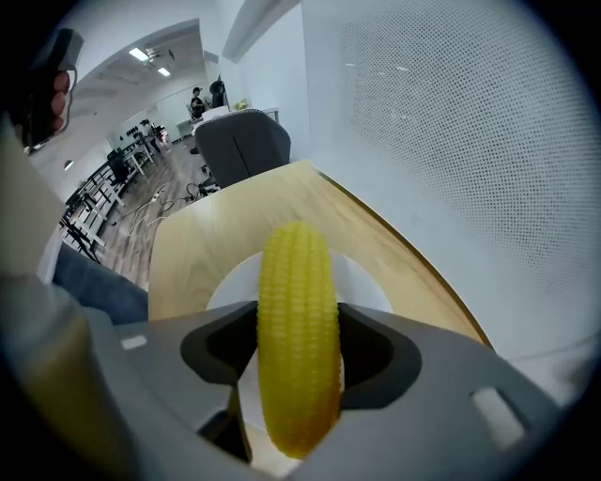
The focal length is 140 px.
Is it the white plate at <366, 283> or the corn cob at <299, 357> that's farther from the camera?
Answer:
the white plate
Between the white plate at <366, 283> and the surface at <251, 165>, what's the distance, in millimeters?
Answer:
about 678 millimeters
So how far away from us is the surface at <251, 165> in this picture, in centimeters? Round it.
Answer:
about 60 centimeters
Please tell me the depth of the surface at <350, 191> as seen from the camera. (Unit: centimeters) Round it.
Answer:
about 17 centimeters
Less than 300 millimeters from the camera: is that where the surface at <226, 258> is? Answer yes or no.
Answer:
yes
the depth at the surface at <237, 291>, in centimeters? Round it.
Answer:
about 11 centimeters
